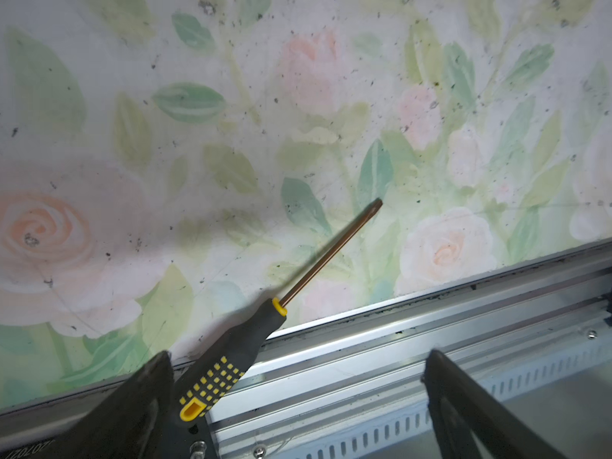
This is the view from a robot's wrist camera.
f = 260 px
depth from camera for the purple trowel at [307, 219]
I'd need a view that shows the purple trowel, and this one doesn't.

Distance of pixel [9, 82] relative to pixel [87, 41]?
1.6 in

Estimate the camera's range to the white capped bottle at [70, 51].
There isn't a white capped bottle in this view.

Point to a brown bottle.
I can't answer that: there isn't a brown bottle in the photo.

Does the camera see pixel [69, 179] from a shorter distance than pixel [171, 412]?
Yes

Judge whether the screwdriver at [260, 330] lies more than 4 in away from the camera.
Yes

